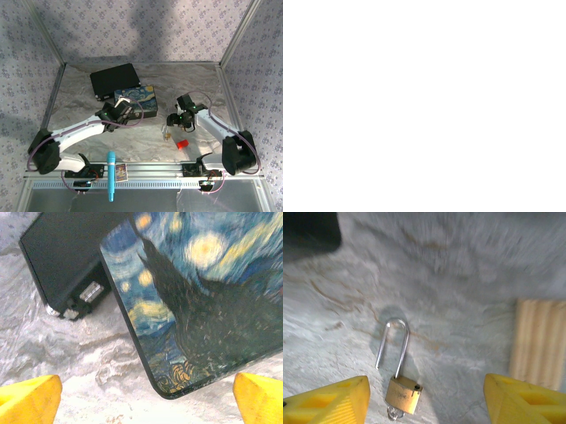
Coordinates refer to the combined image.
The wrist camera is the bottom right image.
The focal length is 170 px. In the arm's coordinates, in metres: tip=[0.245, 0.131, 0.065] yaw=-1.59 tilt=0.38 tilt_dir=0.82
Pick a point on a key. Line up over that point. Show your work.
Key: pixel (393, 414)
Spot straight below the gripper: (444, 347)
Error right in the picture ≈ -0.048 m
Error up in the picture ≈ -0.073 m
Picture right, in the arm's axes = (cos(yaw), sin(yaw)) = (cos(-1.59), sin(-1.59)) = (-0.019, -1.000)
Picture up, in the arm's axes = (-sin(yaw), cos(yaw)) = (1.000, -0.019)
Move = error right × picture right + error up × picture up = -0.048 × (-0.019, -1.000) + (-0.073) × (1.000, -0.019) = (-0.072, 0.049) m
New position = tip + move = (0.245, 0.131) + (-0.072, 0.049) = (0.173, 0.180) m
Distance to move = √((-0.072)² + 0.049²) = 0.087 m
Lined up already (within 0.02 m)? 0.087 ≥ 0.02, so no
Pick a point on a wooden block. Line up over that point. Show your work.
Wooden block: pixel (537, 344)
Spot straight below the gripper: (444, 347)
Error right in the picture ≈ 0.066 m
Error up in the picture ≈ 0.011 m
Picture right, in the arm's axes = (cos(yaw), sin(yaw)) = (cos(-1.59), sin(-1.59)) = (-0.019, -1.000)
Picture up, in the arm's axes = (-sin(yaw), cos(yaw)) = (1.000, -0.019)
Move = error right × picture right + error up × picture up = 0.066 × (-0.019, -1.000) + 0.011 × (1.000, -0.019) = (0.010, -0.066) m
New position = tip + move = (0.245, 0.131) + (0.010, -0.066) = (0.255, 0.065) m
Distance to move = √(0.010² + (-0.066)²) = 0.067 m
Lined up already (within 0.02 m)? 0.067 ≥ 0.02, so no
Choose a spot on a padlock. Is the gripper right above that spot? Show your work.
Padlock: pixel (403, 392)
Spot straight below the gripper: (444, 347)
Error right in the picture ≈ -0.033 m
Error up in the picture ≈ -0.041 m
Picture right, in the arm's axes = (cos(yaw), sin(yaw)) = (cos(-1.59), sin(-1.59)) = (-0.019, -1.000)
Picture up, in the arm's axes = (-sin(yaw), cos(yaw)) = (1.000, -0.019)
Move = error right × picture right + error up × picture up = -0.033 × (-0.019, -1.000) + (-0.041) × (1.000, -0.019) = (-0.040, 0.034) m
New position = tip + move = (0.245, 0.131) + (-0.040, 0.034) = (0.205, 0.165) m
Distance to move = √((-0.040)² + 0.034²) = 0.052 m
Lined up (within 0.02 m)? 0.052 ≥ 0.02, so no
